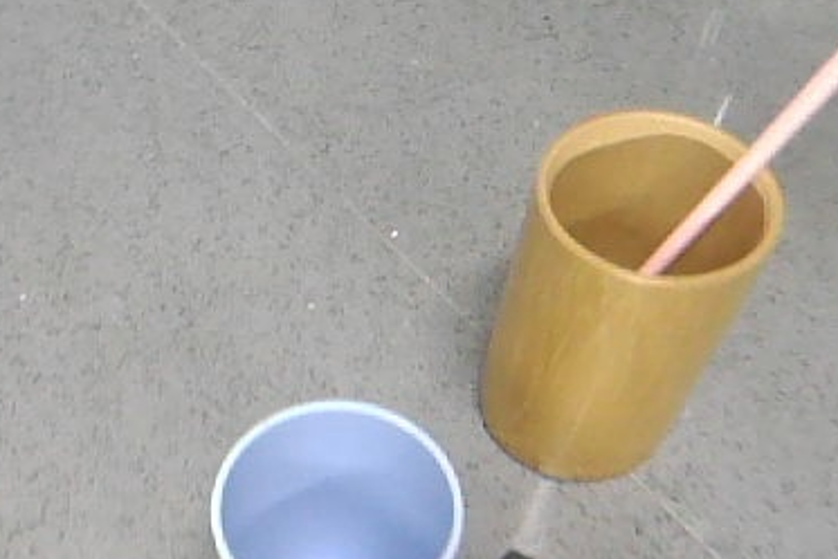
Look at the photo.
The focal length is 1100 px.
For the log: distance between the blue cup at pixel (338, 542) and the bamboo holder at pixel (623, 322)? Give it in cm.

13.3 centimeters.

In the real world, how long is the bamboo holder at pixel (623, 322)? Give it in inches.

5.9 inches.

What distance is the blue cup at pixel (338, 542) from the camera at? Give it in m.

0.422 meters.

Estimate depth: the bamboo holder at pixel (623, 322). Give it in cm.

36.6 centimeters.

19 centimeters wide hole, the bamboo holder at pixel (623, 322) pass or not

Yes.

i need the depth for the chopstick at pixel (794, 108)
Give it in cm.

32.5 centimeters.

